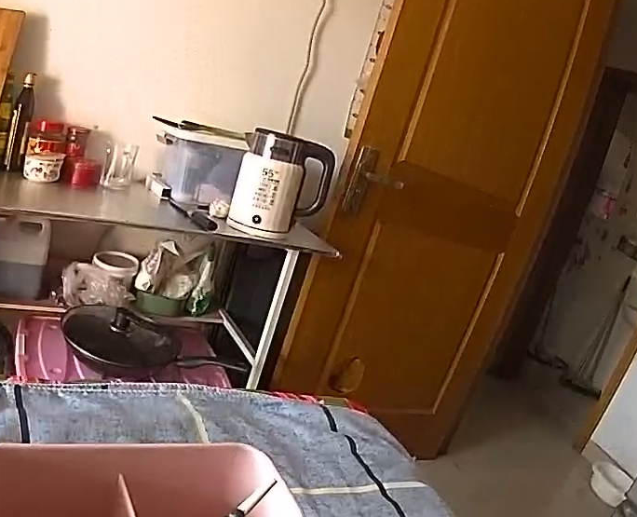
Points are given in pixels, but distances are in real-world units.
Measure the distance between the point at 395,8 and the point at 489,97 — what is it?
1.244ft

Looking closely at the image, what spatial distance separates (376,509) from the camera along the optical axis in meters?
0.491

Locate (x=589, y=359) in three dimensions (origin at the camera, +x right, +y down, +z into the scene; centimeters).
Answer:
(197.7, 60.0, 379.0)

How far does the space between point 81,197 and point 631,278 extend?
3730mm

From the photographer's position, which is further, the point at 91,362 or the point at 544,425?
the point at 544,425

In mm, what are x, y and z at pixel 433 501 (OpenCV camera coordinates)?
(122, 238, 535)

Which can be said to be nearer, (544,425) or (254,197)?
(254,197)

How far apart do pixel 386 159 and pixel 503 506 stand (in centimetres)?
133.9

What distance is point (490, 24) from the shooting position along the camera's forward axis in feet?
4.867

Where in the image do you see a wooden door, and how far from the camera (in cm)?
(440, 190), 160.5 cm

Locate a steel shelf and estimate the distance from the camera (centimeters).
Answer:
[59,209], 110.4 centimeters

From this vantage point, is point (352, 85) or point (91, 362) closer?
point (91, 362)

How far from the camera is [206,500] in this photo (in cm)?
27.3

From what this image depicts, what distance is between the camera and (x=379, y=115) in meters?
1.441

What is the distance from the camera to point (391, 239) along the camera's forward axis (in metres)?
1.590

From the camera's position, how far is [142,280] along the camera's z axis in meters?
1.511

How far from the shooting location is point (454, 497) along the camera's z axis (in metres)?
1.859

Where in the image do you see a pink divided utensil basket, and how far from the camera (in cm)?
[59, 509], 23.2 cm

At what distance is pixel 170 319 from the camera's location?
5.019ft

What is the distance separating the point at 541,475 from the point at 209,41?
7.025 feet
